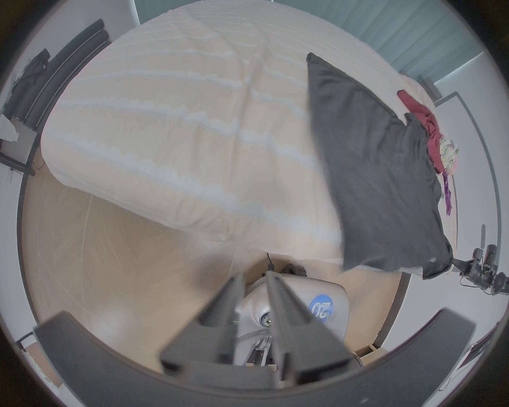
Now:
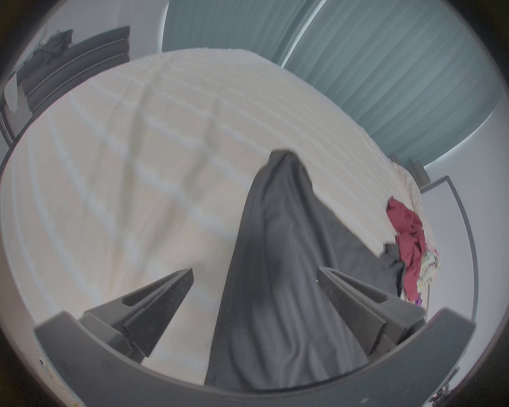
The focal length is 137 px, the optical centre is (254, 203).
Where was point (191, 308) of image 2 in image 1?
[294, 82]
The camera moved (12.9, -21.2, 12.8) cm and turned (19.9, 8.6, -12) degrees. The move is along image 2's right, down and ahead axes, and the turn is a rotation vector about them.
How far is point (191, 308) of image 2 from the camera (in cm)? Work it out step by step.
Match in image 1: (294, 82)
Lens distortion: too large to triangulate
Depth by eye ≈ 10.8 cm
